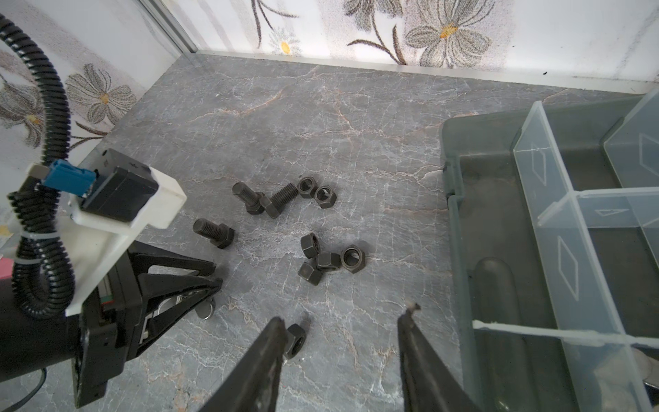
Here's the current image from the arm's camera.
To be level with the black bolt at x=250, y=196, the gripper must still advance 6.7 inches.
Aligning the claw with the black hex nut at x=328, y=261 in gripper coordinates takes 0.2 inches to the left and 2.0 inches down.
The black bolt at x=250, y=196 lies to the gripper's left.
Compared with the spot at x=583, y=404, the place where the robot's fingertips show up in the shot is higher.
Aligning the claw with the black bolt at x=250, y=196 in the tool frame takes 3.7 inches to the left and 1.1 inches down.
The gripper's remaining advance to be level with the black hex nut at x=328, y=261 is 3.9 inches.
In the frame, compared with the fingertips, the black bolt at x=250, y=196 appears higher.
